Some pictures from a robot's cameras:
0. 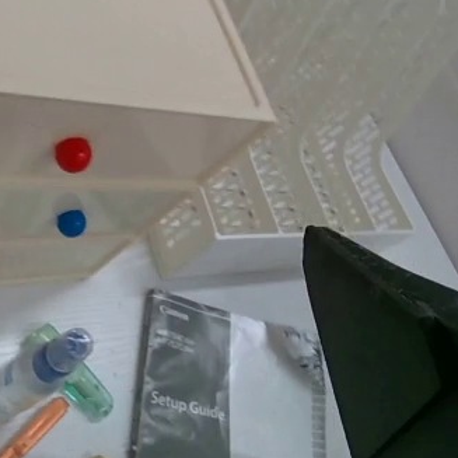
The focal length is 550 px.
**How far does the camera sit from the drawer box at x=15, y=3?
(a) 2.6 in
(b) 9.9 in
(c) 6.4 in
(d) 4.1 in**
(b) 9.9 in

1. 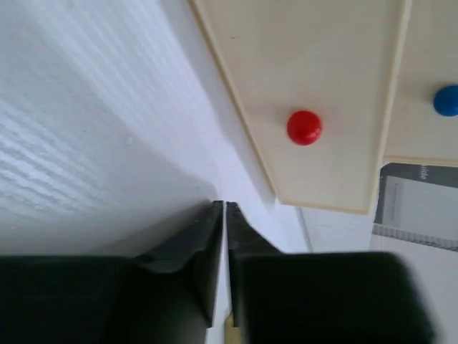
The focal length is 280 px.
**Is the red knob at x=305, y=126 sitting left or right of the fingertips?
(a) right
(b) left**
(a) right

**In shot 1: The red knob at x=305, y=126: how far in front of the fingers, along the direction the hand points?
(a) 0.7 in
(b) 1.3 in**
(b) 1.3 in

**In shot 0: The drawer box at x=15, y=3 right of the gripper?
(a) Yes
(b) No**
(b) No

